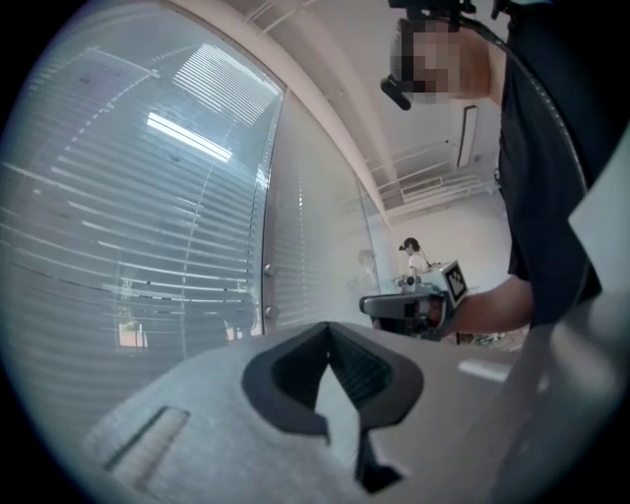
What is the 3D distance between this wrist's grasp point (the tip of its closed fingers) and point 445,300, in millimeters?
193

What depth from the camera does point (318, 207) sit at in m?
0.636

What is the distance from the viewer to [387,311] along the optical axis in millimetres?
181

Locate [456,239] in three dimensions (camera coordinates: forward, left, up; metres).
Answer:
(2.644, -3.082, 0.224)

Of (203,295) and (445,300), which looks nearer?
(445,300)

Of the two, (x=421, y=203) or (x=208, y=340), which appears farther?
(x=421, y=203)

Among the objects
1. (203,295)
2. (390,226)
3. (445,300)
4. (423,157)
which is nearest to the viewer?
(445,300)

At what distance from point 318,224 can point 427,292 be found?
46.7 cm

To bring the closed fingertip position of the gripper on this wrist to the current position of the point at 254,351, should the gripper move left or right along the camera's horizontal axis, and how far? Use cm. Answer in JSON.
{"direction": "left", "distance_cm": 4.1}

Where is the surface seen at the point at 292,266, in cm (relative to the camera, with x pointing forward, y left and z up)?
(41.3, 7.5, -4.7)

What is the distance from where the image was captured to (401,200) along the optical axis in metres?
3.313

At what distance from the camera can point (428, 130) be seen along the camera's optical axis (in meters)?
1.895

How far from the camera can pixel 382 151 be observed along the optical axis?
246.6cm

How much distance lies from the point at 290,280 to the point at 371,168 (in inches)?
133.51

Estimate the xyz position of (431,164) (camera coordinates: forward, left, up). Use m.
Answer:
(2.587, -2.511, 1.902)

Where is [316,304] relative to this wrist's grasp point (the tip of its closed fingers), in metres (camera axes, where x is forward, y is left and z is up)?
(0.348, 0.017, -0.123)

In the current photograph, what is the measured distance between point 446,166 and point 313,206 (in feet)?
12.840

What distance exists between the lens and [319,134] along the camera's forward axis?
0.975 metres

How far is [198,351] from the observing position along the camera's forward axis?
0.178 metres

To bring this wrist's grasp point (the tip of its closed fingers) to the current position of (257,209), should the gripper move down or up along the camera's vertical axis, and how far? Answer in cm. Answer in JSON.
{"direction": "up", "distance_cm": 15.8}

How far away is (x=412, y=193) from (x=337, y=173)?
2.803m

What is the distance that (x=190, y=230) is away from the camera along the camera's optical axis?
222mm

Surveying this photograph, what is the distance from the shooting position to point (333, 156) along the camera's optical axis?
3.583ft

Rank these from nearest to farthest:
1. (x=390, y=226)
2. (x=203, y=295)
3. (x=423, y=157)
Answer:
(x=203, y=295) < (x=423, y=157) < (x=390, y=226)

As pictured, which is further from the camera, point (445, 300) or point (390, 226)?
point (390, 226)

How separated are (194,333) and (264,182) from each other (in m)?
0.401

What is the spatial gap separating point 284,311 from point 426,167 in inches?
157.18
